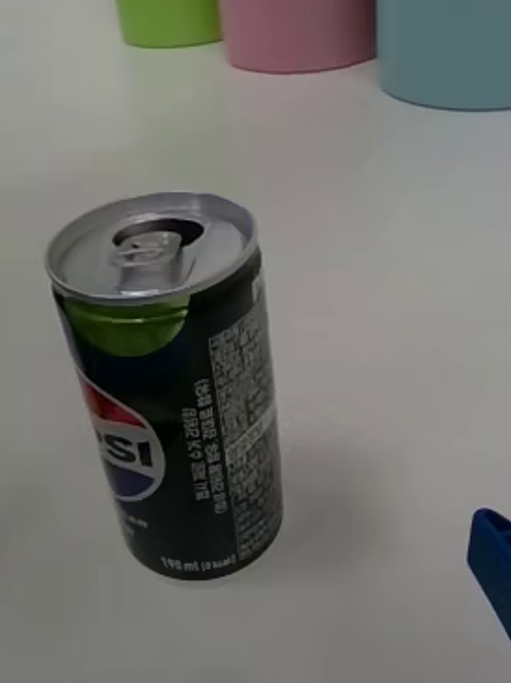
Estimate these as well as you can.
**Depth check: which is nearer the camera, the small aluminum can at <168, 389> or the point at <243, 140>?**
the small aluminum can at <168, 389>

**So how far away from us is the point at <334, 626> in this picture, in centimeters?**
20.4 centimeters

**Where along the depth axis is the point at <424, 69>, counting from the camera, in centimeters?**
50.4 centimeters

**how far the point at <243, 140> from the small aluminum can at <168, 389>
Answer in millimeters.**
358 millimeters

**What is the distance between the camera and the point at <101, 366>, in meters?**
0.169 meters

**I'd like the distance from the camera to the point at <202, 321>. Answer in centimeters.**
16.3 centimeters

